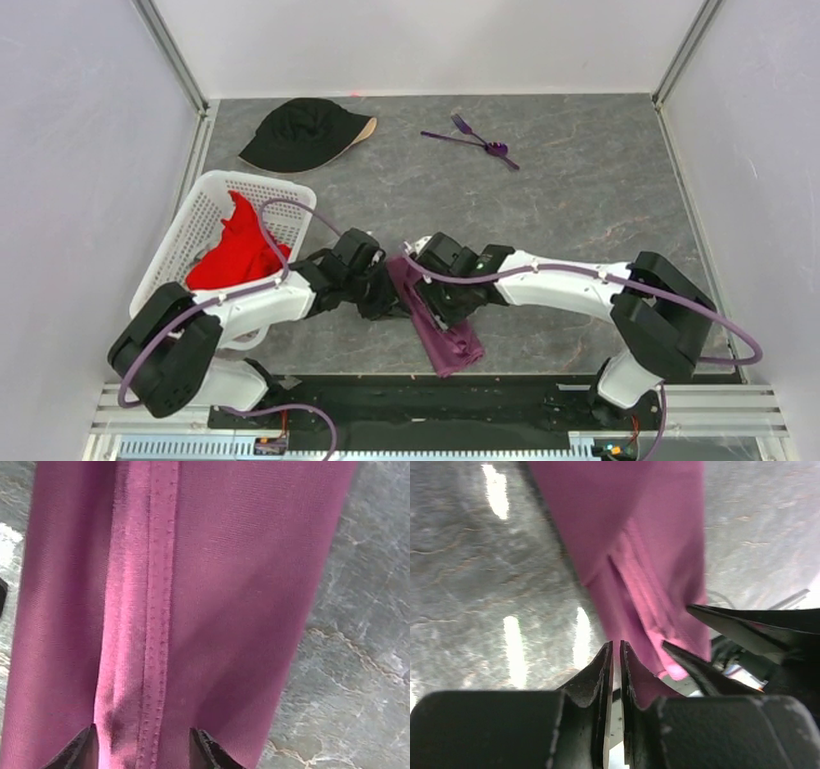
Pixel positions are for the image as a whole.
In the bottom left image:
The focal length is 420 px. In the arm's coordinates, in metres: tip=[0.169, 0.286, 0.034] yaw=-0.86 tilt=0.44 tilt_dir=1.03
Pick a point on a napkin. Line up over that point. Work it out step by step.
Napkin: at (205, 580)
Spot straight below the gripper: (143, 737)
Gap right in the picture ≈ 0.019 m
Gap up in the picture ≈ 0.054 m
Picture right, in the arm's axes = (cos(yaw), sin(yaw)) = (cos(-0.86), sin(-0.86)) = (0.652, -0.758)
Picture up, in the arm's axes = (-sin(yaw), cos(yaw)) = (0.758, 0.652)
Move = gap right × picture right + gap up × picture up = 0.019 × (0.652, -0.758) + 0.054 × (0.758, 0.652) = (0.053, 0.021) m
Goal = tip + move = (0.169, 0.286) + (0.053, 0.021) = (0.222, 0.307) m
Length of the move = √(0.053² + 0.021²) = 0.057 m
Lined up before the move (within 0.02 m)? 0.057 ≥ 0.02, so no
